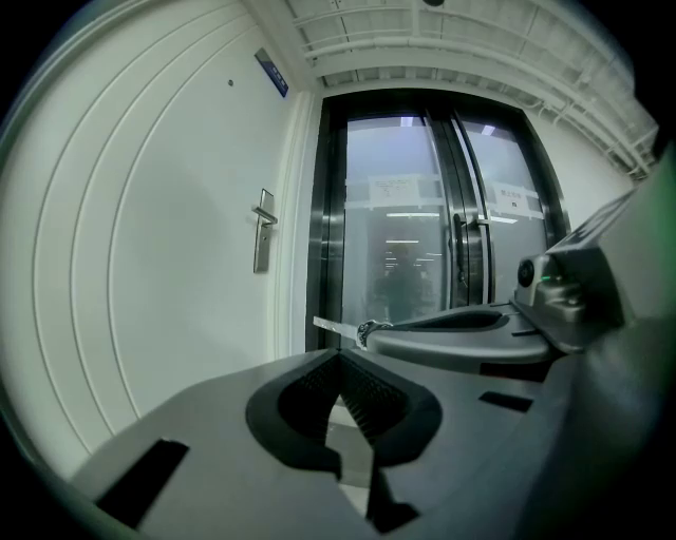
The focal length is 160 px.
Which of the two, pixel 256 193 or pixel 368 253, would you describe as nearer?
pixel 256 193

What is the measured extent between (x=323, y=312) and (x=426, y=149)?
4.264ft

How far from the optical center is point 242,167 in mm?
438

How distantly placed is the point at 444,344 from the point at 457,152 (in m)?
1.361

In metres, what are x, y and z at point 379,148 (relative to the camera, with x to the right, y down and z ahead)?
(0.295, -0.874, 0.952)

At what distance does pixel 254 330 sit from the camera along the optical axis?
0.536m

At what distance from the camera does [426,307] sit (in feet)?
2.755

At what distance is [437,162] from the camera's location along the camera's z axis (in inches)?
32.87

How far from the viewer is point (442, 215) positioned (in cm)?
82.9

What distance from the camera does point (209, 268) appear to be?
0.370 metres

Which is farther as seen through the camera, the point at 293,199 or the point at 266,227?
the point at 293,199

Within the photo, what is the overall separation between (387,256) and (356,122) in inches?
44.83

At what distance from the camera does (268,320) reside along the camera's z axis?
2.000 feet

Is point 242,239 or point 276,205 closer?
point 242,239

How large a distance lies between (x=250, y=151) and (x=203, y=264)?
437 millimetres

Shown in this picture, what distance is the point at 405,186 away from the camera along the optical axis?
89.6 centimetres

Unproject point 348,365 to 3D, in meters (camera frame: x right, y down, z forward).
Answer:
(0.006, 0.059, 0.090)

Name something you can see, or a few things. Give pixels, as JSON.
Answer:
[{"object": "key", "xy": [335, 329]}]
